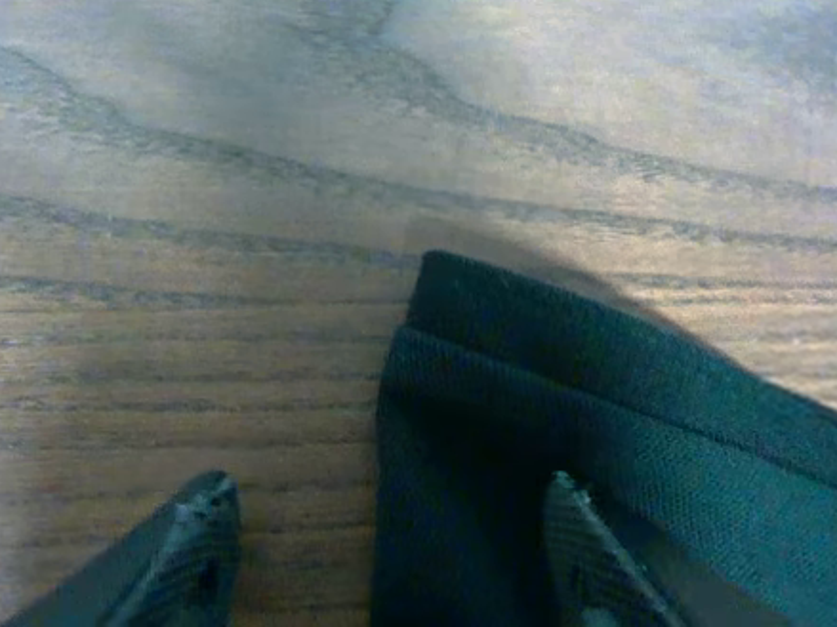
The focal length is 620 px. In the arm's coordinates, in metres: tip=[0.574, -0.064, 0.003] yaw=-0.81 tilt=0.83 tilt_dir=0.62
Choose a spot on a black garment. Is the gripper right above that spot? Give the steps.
Black garment: pixel (792, 504)
Going straight down, the gripper lands at: (384, 504)
Gap right in the picture: about 0.071 m
Gap up in the picture: about 0.000 m
Picture right, in the arm's axes = (cos(yaw), sin(yaw)) = (cos(-0.81), sin(-0.81)) = (0.689, -0.724)
Picture up, in the arm's axes = (-sin(yaw), cos(yaw)) = (0.724, 0.689)
Move = gap right * picture right + gap up * picture up = 0.071 * (0.689, -0.724) + 0.000 * (0.724, 0.689) = (0.049, -0.051) m
New position = tip + move = (0.574, -0.064) + (0.049, -0.051) = (0.623, -0.115) m
Distance to move = sqrt(0.049^2 + (-0.051)^2) = 0.071 m
Lined up (within 0.02 m)? 0.071 >= 0.02, so no
